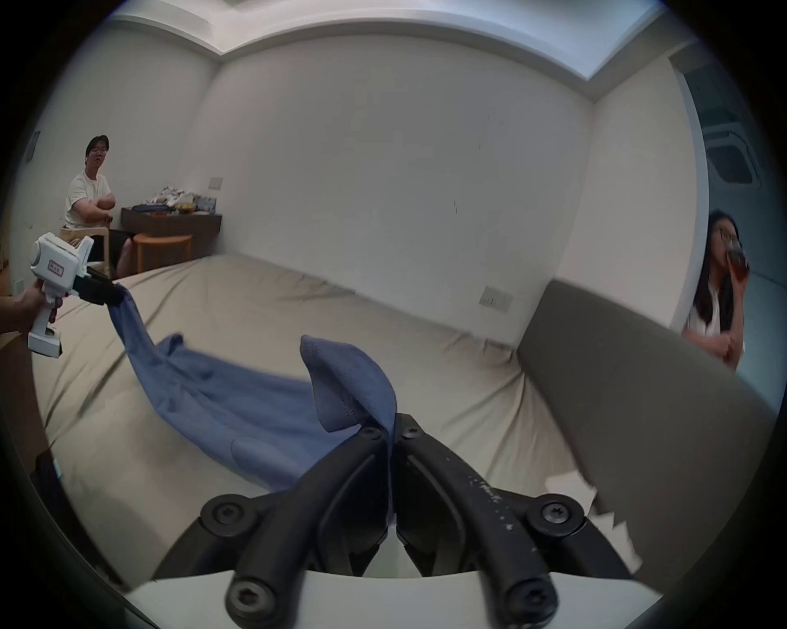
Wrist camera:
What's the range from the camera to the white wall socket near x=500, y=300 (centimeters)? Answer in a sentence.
The camera is 122.6 cm from the white wall socket near x=500, y=300.
